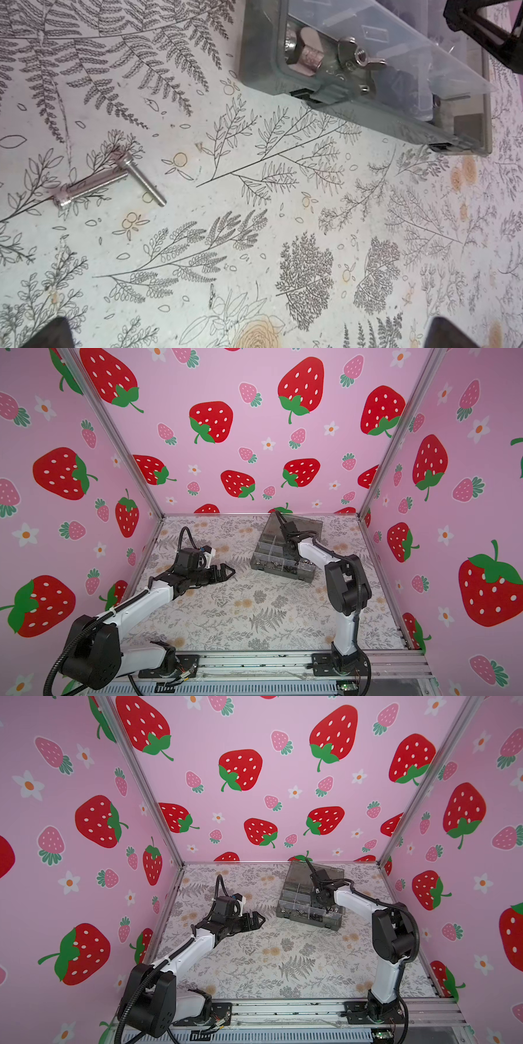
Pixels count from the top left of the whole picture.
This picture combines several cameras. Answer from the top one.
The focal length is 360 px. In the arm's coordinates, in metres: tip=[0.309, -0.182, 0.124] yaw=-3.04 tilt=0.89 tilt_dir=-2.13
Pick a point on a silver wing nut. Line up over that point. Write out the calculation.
Silver wing nut: at (358, 56)
Spot straight below the gripper: (121, 267)
Gap right in the picture ~ 0.184 m
Gap up in the picture ~ 0.145 m
Picture right, in the arm's axes = (cos(yaw), sin(yaw)) = (cos(-3.04), sin(-3.04)) = (-0.995, -0.101)
Picture up, in the arm's axes = (-sin(yaw), cos(yaw)) = (0.101, -0.995)
Move = gap right * picture right + gap up * picture up = 0.184 * (-0.995, -0.101) + 0.145 * (0.101, -0.995) = (-0.168, -0.163) m
New position = tip + move = (0.309, -0.182) + (-0.168, -0.163) = (0.141, -0.345) m
Length of the move = sqrt((-0.168)**2 + (-0.163)**2) = 0.234 m
Already lined up (within 0.02 m)? 0.234 >= 0.02, so no
